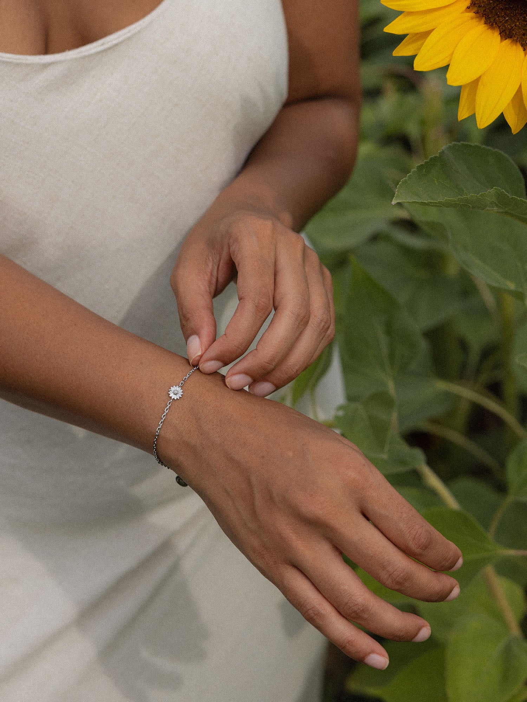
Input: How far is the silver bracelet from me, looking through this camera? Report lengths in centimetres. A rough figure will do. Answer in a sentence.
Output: The image puts the silver bracelet at a depth of 52 cm.
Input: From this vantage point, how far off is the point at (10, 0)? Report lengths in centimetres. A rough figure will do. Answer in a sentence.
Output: The estimated depth of the point at (10, 0) from the camera is 59 cm.
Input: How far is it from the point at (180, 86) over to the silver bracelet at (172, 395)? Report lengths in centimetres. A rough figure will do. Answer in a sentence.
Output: As the crow flies, the point at (180, 86) to the silver bracelet at (172, 395) is 22 cm.
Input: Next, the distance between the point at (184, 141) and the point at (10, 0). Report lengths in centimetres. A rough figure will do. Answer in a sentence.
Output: The point at (10, 0) lies at a distance from the point at (184, 141) of about 13 cm.
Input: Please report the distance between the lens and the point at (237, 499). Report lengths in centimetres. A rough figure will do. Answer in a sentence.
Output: From where the picture was taken, the point at (237, 499) is about 50 cm away.
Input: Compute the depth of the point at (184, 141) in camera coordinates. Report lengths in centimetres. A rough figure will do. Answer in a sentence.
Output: The depth at the point at (184, 141) is 65 cm.
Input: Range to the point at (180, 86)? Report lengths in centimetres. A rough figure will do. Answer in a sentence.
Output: Judging by eye, the point at (180, 86) is 64 cm from the camera.
